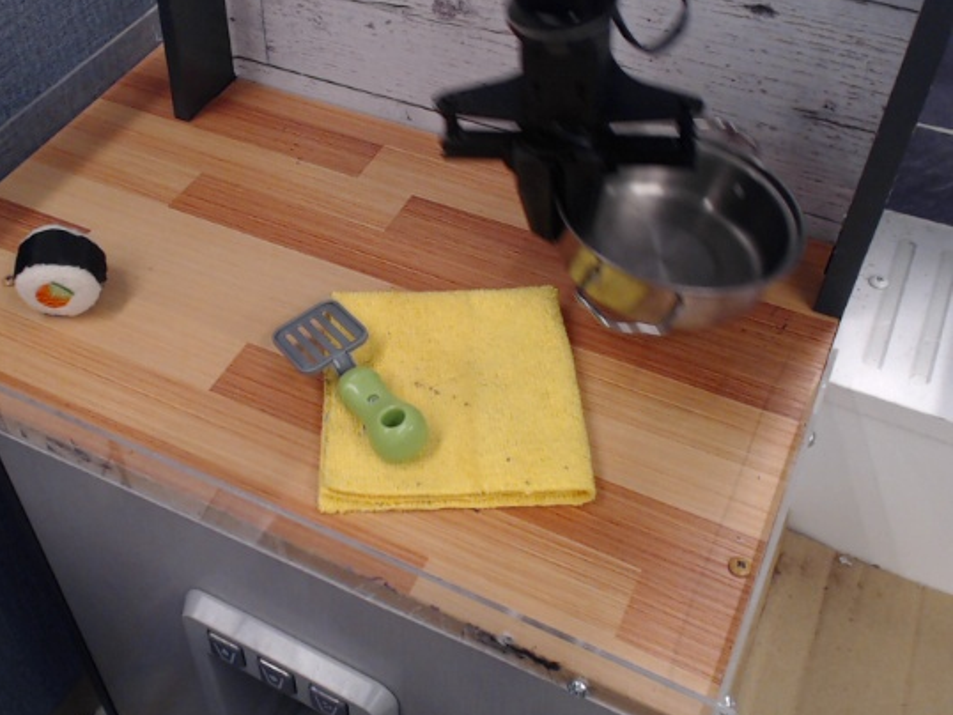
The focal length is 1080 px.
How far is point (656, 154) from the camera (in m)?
0.42
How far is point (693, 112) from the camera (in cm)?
40.3
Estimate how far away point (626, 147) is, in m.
0.42
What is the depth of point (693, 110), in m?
0.40
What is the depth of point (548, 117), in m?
0.41
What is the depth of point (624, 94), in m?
0.42
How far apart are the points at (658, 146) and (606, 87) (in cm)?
3.0
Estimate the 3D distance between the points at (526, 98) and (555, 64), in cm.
2.0
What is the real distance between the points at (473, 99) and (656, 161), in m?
0.08
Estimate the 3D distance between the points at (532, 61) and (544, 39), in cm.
1.8
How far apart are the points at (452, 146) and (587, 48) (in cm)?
7.7
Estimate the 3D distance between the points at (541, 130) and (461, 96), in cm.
3.6
